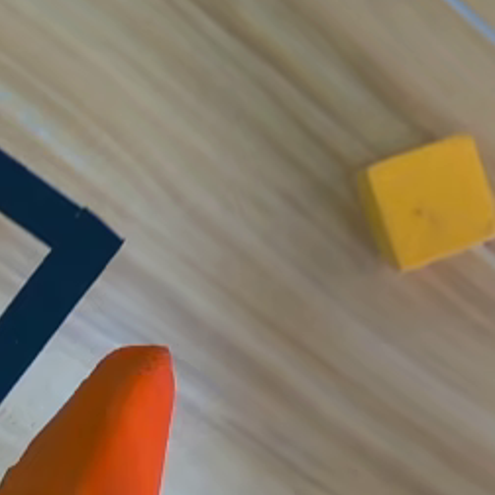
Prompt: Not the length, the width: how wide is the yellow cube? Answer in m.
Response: 0.044

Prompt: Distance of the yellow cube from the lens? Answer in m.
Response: 0.275

